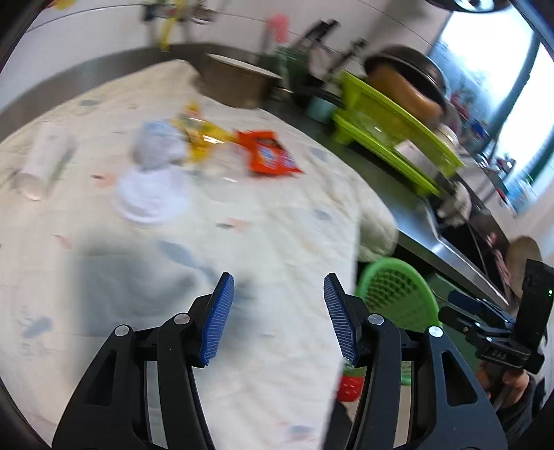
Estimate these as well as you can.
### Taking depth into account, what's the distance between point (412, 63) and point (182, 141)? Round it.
51 centimetres

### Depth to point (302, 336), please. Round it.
18 centimetres

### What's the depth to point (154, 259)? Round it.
17 centimetres

